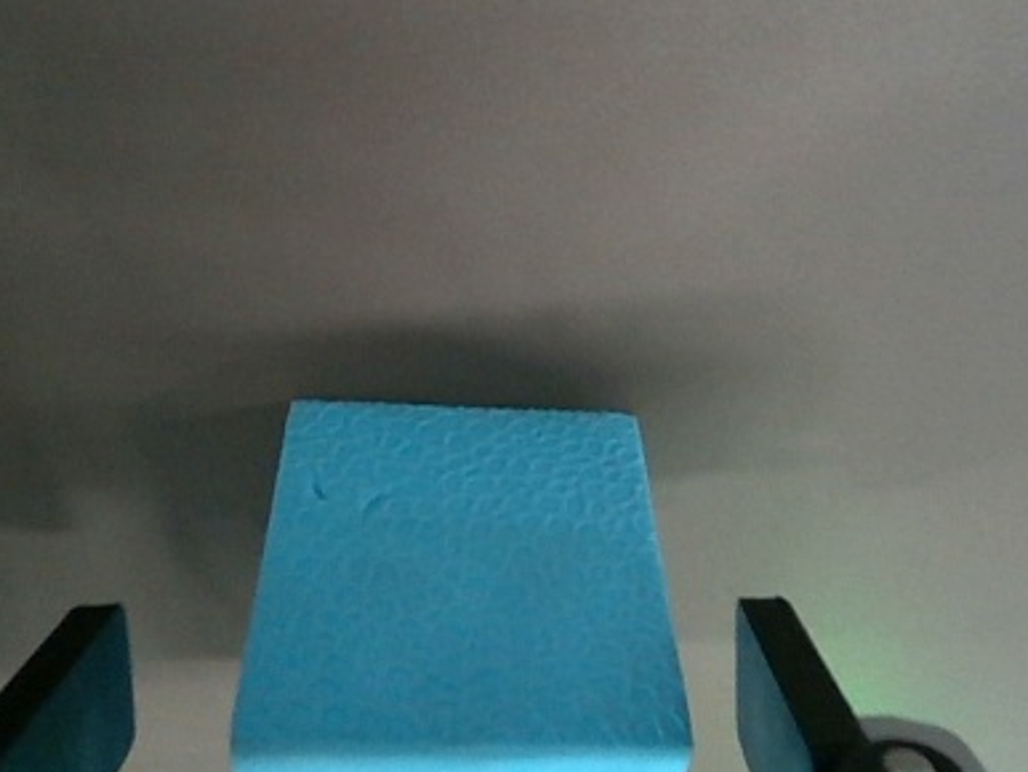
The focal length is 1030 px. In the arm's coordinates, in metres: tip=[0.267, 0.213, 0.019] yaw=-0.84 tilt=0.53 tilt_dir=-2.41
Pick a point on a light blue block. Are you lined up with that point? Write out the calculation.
Light blue block: at (464, 701)
Going straight down, the gripper lands at: (436, 613)
Offset right in the image: about 0.005 m
Offset up in the image: about 0.024 m (measured parallel to the ground, though from here the point appears below the landing spot)
Image right, in the arm's axes = (cos(yaw), sin(yaw)) = (cos(-0.84), sin(-0.84)) = (0.667, -0.745)
Image up, in the arm's axes = (-sin(yaw), cos(yaw)) = (0.745, 0.667)
Move = offset right * image right + offset up * image up = 0.005 * (0.667, -0.745) + 0.024 * (0.745, 0.667) = (0.021, 0.012) m
Target = tip + move = (0.267, 0.213) + (0.021, 0.012) = (0.288, 0.225) m
Length of the move = sqrt(0.021^2 + 0.012^2) = 0.024 m
Lined up (within 0.02 m)? 0.024 >= 0.02, so no
